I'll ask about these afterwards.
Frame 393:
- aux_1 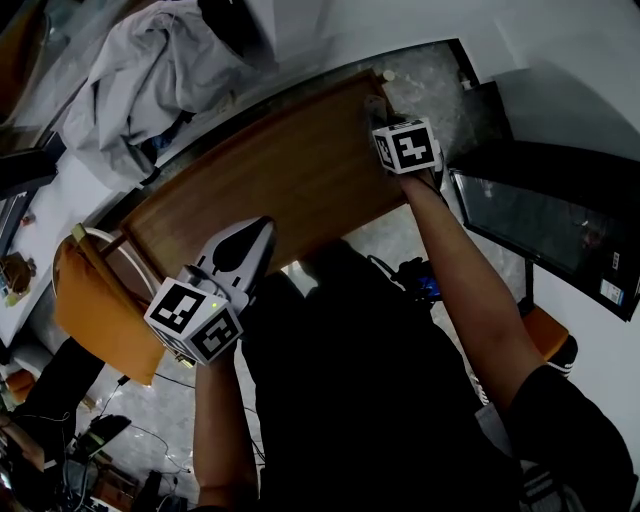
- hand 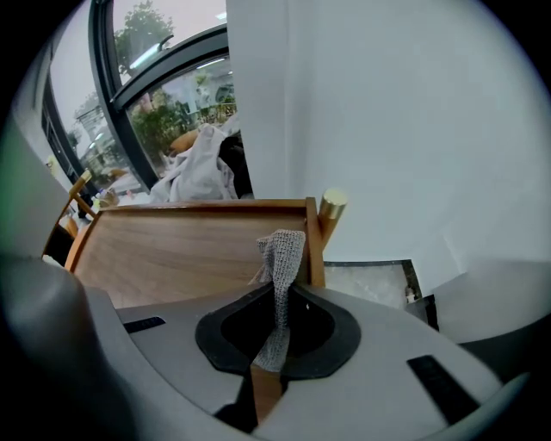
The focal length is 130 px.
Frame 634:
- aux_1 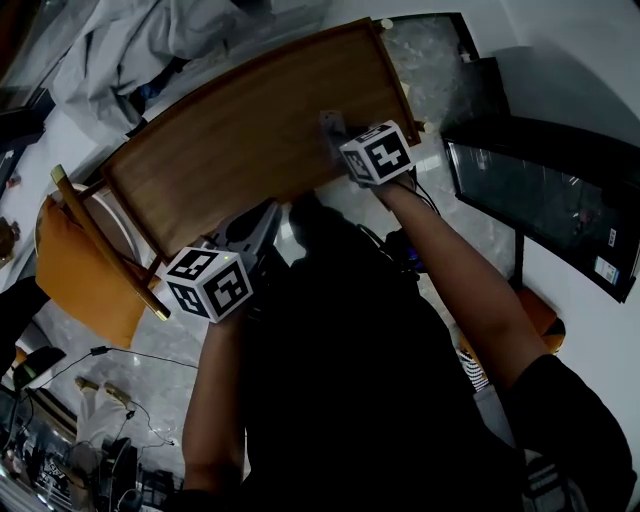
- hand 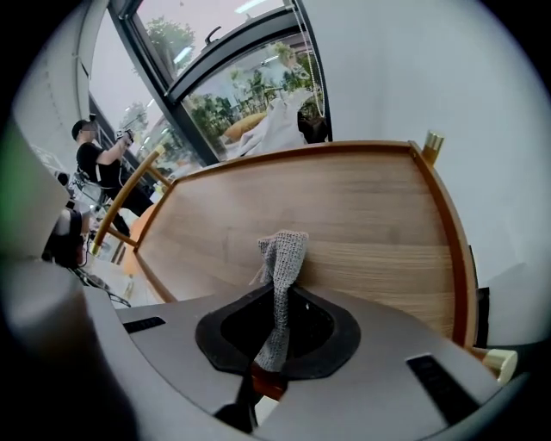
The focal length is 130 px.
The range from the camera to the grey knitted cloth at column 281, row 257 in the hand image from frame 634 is 3.7 inches.
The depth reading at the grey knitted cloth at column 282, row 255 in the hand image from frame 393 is 3.8 inches.
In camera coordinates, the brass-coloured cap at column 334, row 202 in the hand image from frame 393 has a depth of 4.3 inches.
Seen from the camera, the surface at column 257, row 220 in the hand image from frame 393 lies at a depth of 6.3 inches.
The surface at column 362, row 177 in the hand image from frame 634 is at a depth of 5.6 inches.
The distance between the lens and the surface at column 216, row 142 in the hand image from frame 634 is 35.5 inches.
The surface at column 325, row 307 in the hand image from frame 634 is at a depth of 2.6 inches.
